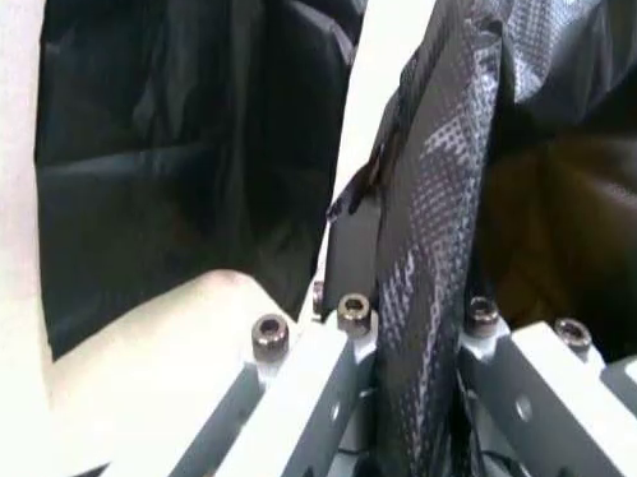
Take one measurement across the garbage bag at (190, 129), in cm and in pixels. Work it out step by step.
Real size ≈ 21.9 cm
Edge pixels: (37, 129), (340, 129)
Size in pixels = 340 - 37 = 303 px
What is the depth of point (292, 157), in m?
0.40
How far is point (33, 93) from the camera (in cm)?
31.5
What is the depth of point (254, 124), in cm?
41.4
